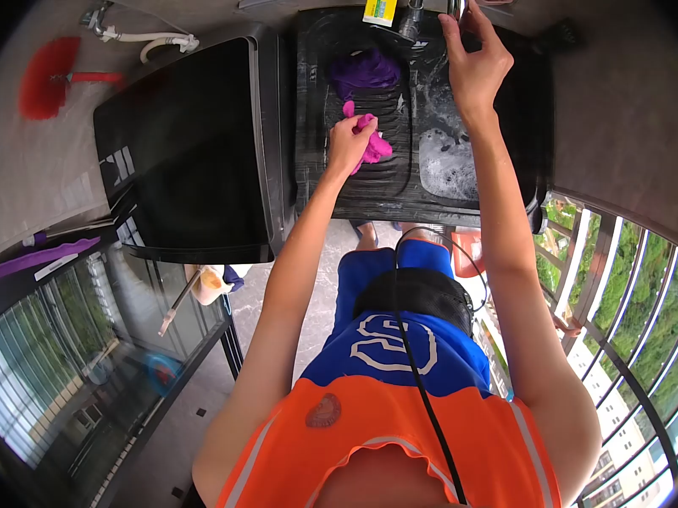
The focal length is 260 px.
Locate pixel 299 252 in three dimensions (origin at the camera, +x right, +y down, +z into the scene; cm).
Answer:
(-5.9, -0.2, 38.4)

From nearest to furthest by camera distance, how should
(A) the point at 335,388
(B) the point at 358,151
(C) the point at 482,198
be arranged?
(A) the point at 335,388 < (C) the point at 482,198 < (B) the point at 358,151

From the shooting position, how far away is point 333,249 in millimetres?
1504

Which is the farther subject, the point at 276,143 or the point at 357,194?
the point at 357,194

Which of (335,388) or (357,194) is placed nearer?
(335,388)

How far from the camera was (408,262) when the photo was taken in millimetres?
684

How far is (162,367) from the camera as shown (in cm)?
205.7

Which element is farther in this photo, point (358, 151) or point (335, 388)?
point (358, 151)

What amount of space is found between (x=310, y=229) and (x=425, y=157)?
44.6cm

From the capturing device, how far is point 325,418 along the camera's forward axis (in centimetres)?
20.8

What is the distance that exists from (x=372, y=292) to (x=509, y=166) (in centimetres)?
35.4

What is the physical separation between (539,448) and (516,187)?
29.6cm

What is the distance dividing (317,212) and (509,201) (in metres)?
0.274

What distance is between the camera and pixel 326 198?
0.398 m

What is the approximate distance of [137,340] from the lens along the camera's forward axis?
201.4 cm

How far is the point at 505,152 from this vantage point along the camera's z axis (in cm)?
25.5

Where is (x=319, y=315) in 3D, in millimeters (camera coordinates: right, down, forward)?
(-126, 398, 1673)

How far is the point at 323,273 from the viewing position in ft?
5.194

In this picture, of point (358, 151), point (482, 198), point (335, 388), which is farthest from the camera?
point (358, 151)

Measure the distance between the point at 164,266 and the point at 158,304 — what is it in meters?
0.486

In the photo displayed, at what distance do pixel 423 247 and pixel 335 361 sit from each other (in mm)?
530

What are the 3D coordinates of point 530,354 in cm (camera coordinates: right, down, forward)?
(20.6, 10.7, 21.0)

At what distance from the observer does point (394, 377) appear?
0.253 metres
